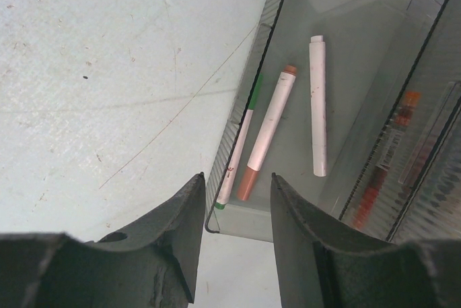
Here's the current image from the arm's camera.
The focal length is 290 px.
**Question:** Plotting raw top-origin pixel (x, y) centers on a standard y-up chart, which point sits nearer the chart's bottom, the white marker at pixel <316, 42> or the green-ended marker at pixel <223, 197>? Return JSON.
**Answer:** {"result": "the white marker"}

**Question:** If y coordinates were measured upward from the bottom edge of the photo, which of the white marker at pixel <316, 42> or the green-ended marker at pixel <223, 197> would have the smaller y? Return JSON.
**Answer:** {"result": "the green-ended marker"}

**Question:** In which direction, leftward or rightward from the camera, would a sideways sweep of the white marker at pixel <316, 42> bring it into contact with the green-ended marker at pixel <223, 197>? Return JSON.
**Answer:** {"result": "leftward"}

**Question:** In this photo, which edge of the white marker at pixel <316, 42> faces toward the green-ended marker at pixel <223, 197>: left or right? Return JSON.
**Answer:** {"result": "left"}

